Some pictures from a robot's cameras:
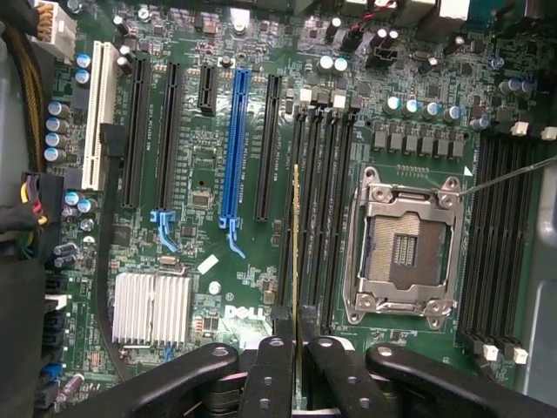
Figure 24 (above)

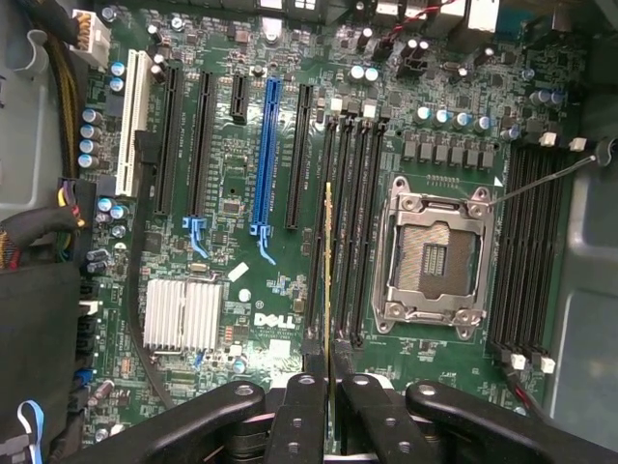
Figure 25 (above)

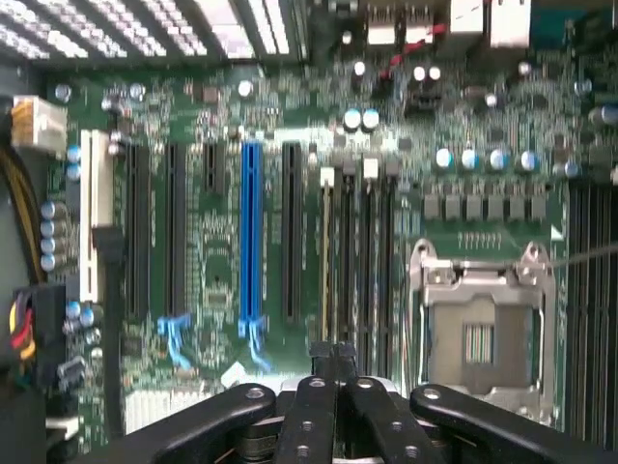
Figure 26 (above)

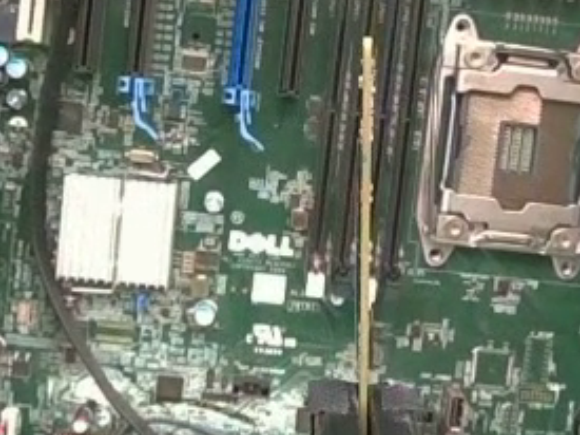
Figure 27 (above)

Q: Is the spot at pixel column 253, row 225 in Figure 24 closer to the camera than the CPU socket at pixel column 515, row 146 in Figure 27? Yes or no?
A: yes
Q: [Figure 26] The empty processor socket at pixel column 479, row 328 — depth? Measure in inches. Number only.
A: 7.5
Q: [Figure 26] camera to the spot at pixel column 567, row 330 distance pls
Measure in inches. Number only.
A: 7.5
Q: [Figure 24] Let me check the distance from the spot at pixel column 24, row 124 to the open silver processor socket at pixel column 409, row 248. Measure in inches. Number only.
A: 9.8
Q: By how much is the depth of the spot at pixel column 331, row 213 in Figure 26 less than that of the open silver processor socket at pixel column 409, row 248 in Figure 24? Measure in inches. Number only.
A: 1.2
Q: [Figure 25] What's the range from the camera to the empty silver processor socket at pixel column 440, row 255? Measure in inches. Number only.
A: 9.8
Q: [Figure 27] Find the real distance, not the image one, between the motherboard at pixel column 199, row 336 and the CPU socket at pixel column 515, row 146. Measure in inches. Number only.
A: 6.0
